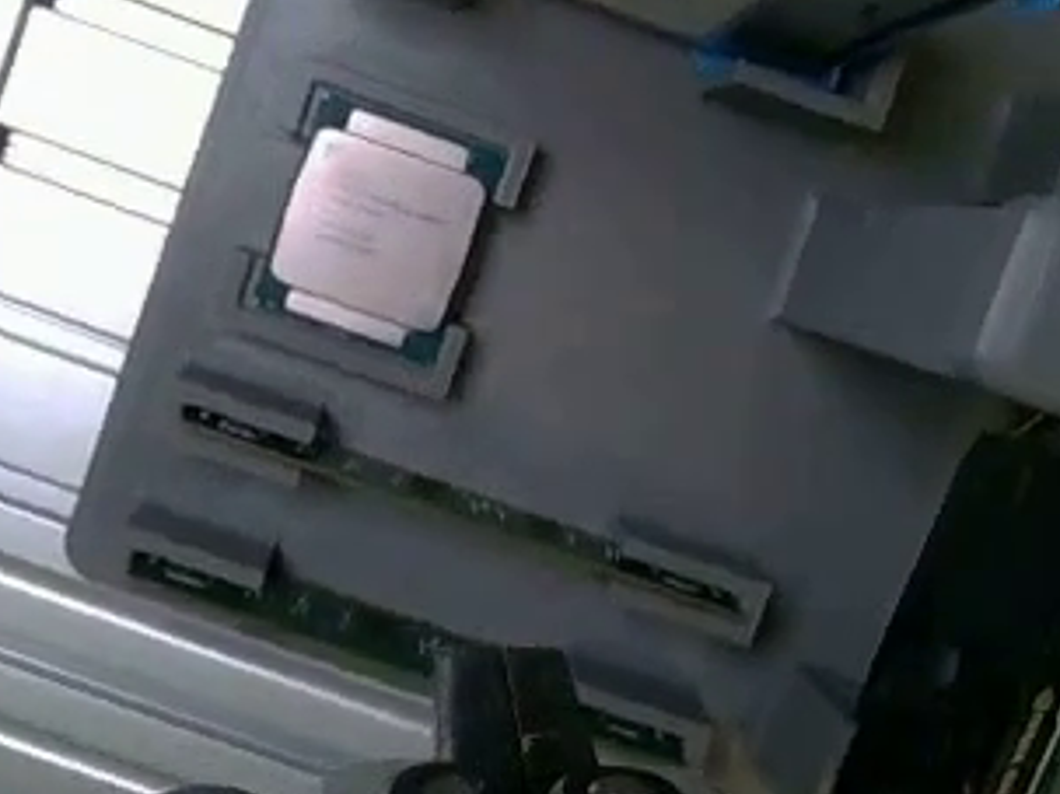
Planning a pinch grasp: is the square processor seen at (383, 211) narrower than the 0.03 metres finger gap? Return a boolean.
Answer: false
